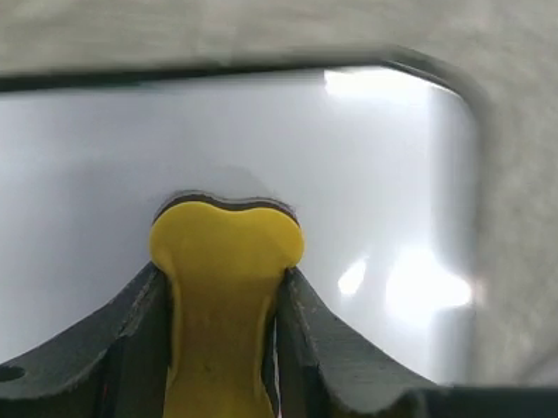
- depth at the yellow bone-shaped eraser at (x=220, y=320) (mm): 133
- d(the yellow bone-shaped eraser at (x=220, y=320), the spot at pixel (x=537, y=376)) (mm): 517
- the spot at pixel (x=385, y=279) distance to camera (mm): 378
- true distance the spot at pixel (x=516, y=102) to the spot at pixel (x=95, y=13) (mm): 346
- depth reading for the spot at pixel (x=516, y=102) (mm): 448
